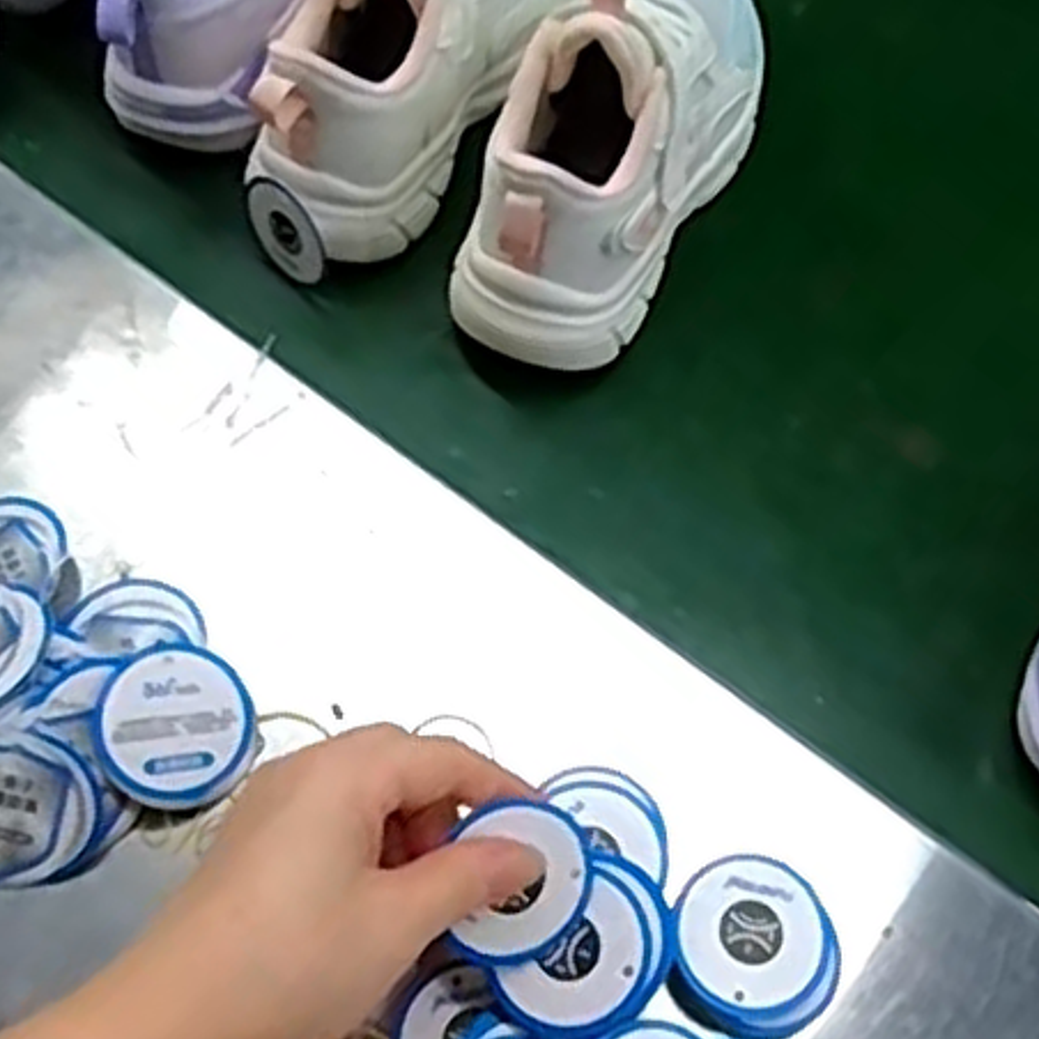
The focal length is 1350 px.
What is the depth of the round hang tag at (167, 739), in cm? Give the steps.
Edges: (178, 645), (178, 813)
Real size ≈ 5.5 cm
Apparent size = 813 - 645 = 168 px
Depth = focal length × real size / apparent size = 1350 × 5.5 / 168 = 44.2 cm
